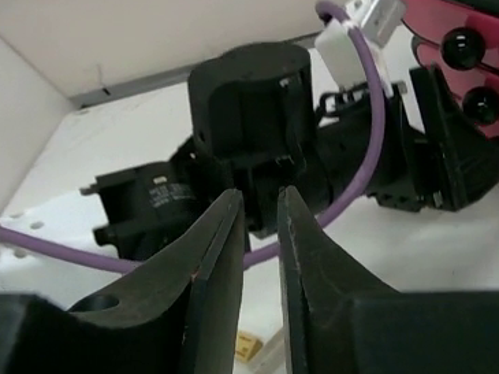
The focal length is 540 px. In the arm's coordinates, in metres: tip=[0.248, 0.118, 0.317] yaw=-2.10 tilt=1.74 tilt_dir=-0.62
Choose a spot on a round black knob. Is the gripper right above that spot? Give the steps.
Round black knob: pixel (464, 45)
Spot straight below the gripper: (405, 371)
Offset right in the image ≈ 0.076 m
Offset up in the image ≈ 0.214 m
Image right, in the arm's axes = (cos(yaw), sin(yaw)) = (cos(-2.10), sin(-2.10)) = (-0.505, -0.863)
Image up, in the arm's axes = (-sin(yaw), cos(yaw)) = (0.863, -0.505)
Move = offset right · image right + offset up · image up = 0.076 · (-0.505, -0.863) + 0.214 · (0.863, -0.505) = (0.146, -0.174) m
Goal = tip + move = (0.248, 0.118) + (0.146, -0.174) = (0.394, -0.056) m
Distance to move = √(0.146² + (-0.174)²) = 0.227 m
Lined up (within 0.02 m)? 0.227 ≥ 0.02, so no
